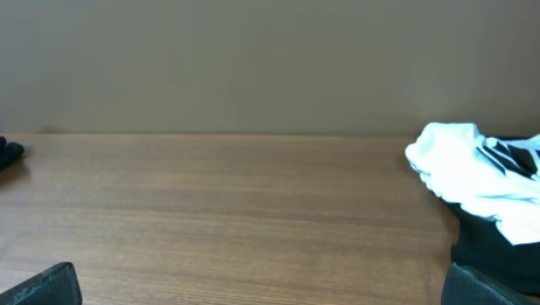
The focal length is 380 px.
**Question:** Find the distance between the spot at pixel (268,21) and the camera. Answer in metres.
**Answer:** 0.558 m

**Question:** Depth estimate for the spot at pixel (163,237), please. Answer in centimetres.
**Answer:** 41.4 cm

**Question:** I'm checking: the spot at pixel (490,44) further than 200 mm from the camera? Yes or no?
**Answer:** Yes

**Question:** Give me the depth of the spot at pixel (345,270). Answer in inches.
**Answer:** 13.9 in

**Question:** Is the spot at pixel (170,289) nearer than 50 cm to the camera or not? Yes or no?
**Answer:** Yes

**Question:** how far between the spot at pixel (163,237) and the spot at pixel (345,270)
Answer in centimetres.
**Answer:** 19.6 cm

